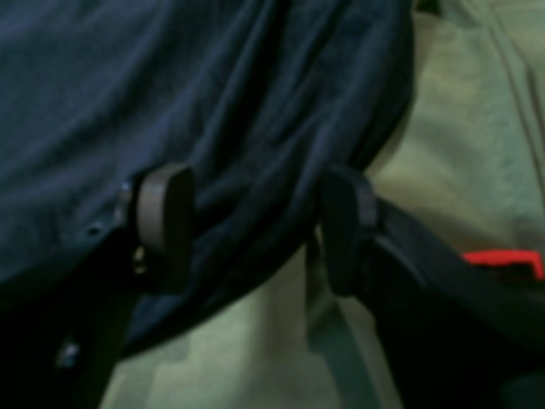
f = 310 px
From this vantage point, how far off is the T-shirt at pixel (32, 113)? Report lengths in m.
0.160m, roughly.
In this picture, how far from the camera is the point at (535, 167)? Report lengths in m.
Around 0.122m.
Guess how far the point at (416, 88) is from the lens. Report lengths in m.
Somewhere near 0.139m.
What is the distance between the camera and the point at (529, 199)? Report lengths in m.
Maybe 0.121m.
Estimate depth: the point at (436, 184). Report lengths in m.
It's about 0.129m away.
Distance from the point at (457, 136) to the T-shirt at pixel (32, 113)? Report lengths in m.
About 0.209m.
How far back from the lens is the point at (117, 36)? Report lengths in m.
Around 0.162m.
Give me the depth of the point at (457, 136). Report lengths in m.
The depth is 0.131m.
